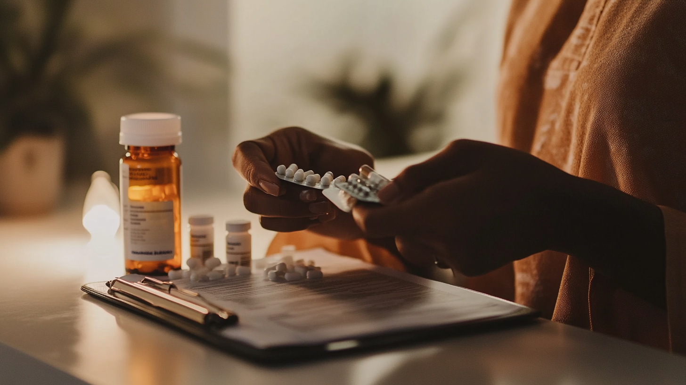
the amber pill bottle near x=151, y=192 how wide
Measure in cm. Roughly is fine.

4 centimeters

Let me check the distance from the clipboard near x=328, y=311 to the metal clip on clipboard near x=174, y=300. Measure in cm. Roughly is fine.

9 centimeters

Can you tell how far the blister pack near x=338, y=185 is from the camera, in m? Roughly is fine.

0.62 meters

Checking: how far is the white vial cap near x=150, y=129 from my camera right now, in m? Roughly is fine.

0.74 meters

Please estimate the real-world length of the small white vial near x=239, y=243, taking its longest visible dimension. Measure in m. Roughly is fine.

0.03 meters

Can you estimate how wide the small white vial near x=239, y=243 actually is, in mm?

17 millimeters

